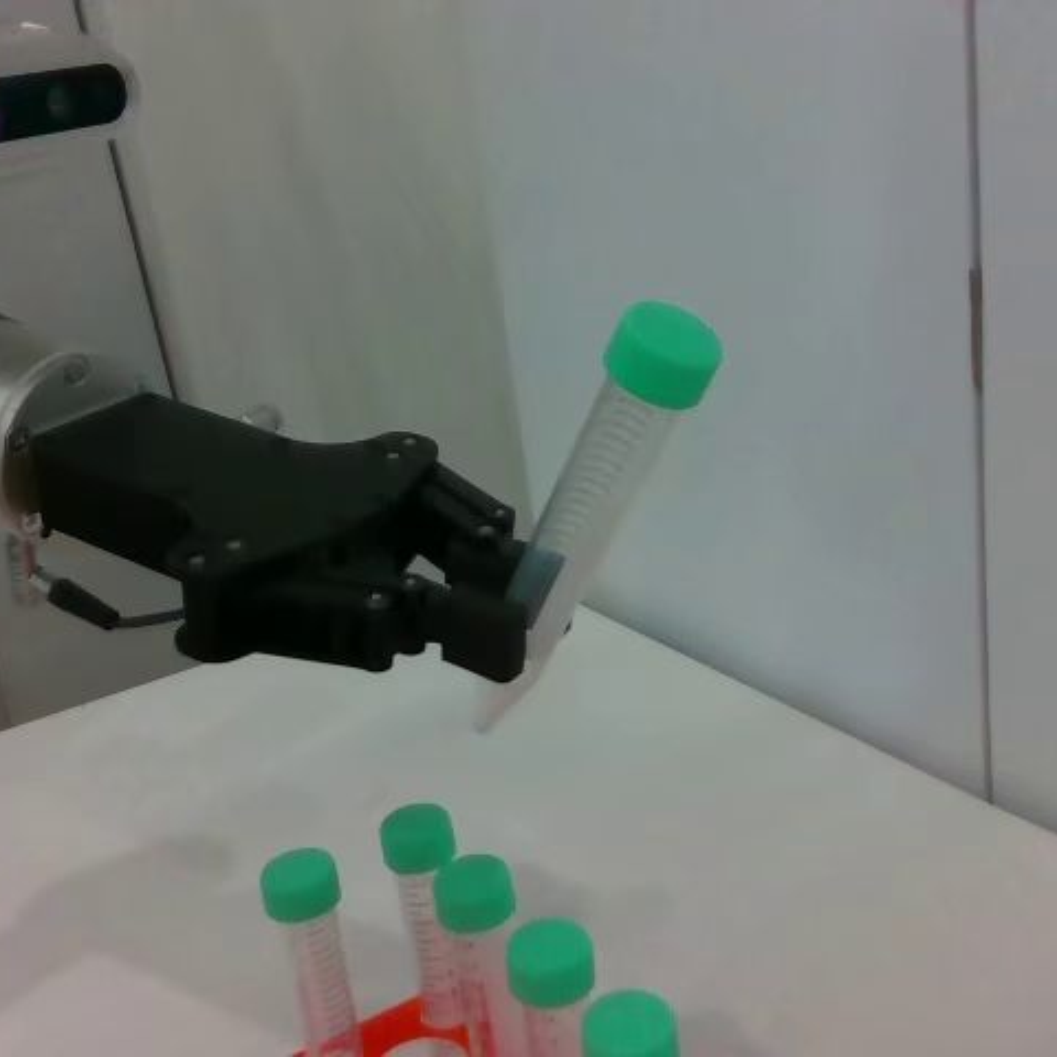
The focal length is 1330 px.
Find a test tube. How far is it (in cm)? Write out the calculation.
Location: (551, 952)
Opposite edges: (511, 987), (591, 987)
Apparent size = 591 − 511 = 80 px
Real size ≈ 1.9 cm
Depth = focal length × real size ÷ apparent size = 1330 × 1.9 ÷ 80 = 31.6 cm
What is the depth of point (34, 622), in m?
2.21
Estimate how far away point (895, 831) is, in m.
0.57
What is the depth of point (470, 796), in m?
0.65
